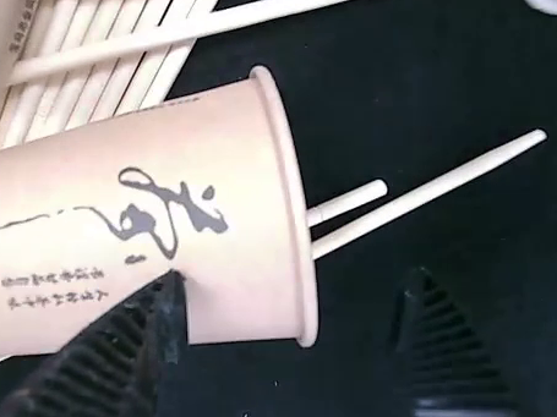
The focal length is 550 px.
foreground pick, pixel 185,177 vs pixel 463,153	Pixel 185,177.
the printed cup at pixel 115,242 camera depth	132 millimetres.
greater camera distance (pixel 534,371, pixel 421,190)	Pixel 534,371.
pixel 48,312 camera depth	139 millimetres.
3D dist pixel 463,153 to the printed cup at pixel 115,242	125 millimetres.
